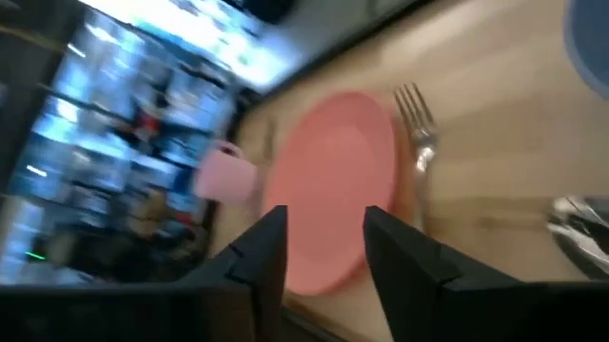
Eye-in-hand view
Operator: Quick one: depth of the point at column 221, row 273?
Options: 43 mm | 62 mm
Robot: 62 mm
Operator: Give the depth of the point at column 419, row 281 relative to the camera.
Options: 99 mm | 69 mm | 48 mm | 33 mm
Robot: 69 mm
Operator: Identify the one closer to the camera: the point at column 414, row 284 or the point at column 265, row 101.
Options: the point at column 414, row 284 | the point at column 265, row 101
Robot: the point at column 414, row 284
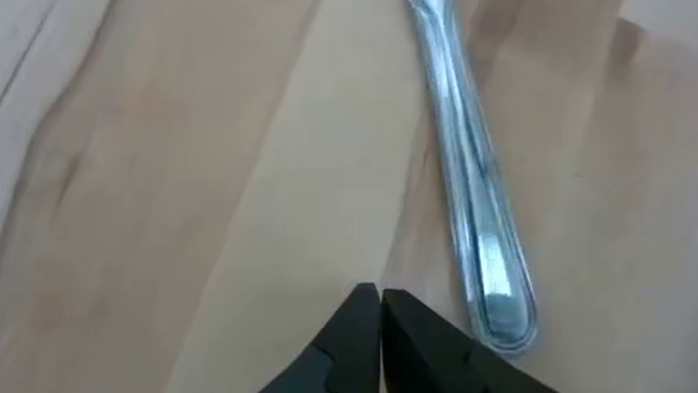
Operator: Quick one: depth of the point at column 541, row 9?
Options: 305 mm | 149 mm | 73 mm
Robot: 149 mm
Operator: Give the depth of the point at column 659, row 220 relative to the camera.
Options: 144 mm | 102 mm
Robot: 144 mm
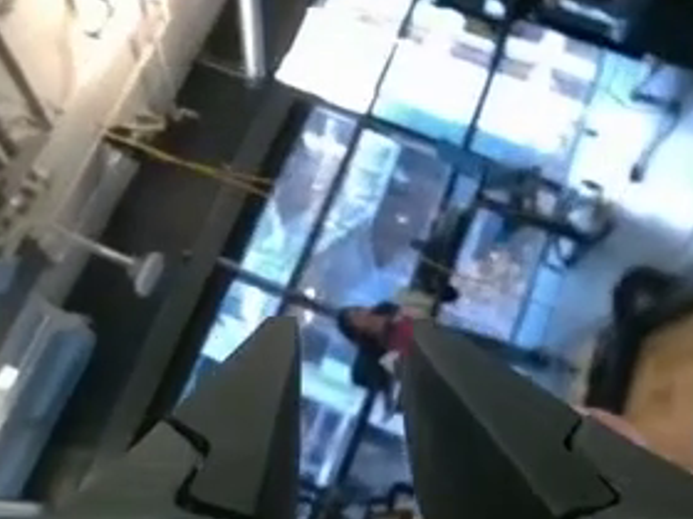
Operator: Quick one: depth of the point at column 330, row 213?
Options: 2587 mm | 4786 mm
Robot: 4786 mm
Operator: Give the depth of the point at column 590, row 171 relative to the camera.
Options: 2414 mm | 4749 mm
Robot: 4749 mm
